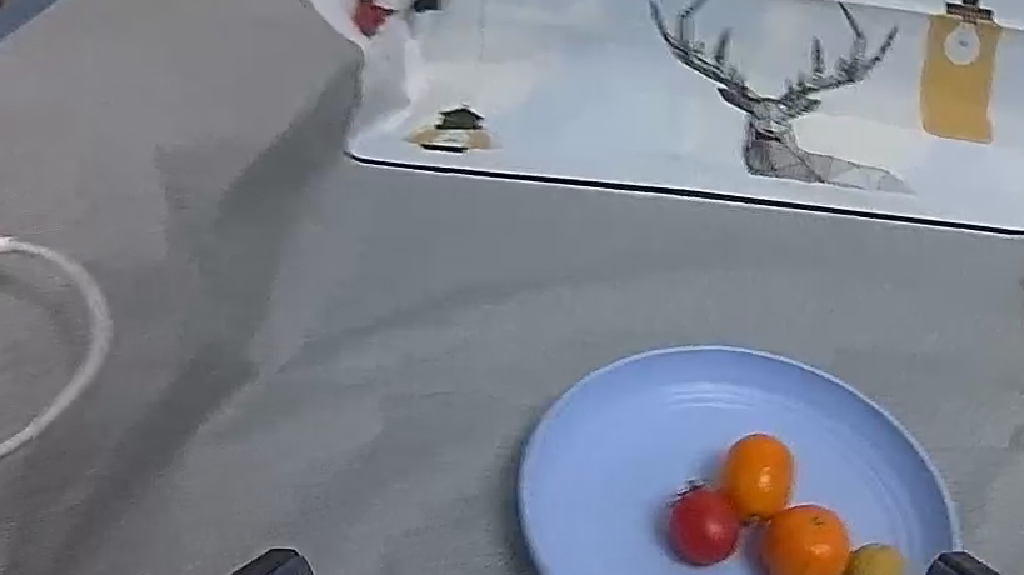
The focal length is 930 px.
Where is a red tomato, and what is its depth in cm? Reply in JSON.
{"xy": [704, 524], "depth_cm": 38.6}
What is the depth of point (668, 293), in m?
0.53
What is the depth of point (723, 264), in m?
0.56
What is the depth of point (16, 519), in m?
0.24
